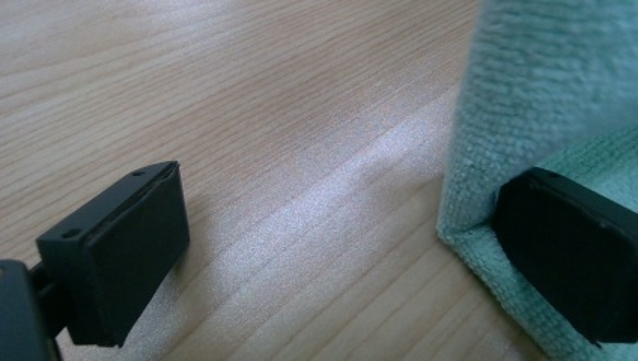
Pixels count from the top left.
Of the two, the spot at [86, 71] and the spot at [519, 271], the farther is the spot at [86, 71].
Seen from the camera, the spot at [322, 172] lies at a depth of 10.5 centimeters.
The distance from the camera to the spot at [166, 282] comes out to 9.1 centimeters.
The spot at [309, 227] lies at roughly 9.8 centimeters from the camera.
